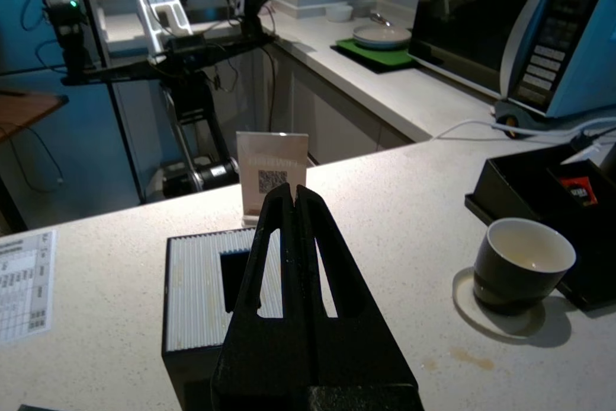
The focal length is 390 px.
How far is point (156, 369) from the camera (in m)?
0.440
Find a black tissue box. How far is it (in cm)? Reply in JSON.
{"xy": [200, 290], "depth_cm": 33.6}
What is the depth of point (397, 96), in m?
1.005
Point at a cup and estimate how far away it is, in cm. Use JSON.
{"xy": [519, 267], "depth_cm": 41.6}
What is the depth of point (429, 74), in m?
1.110
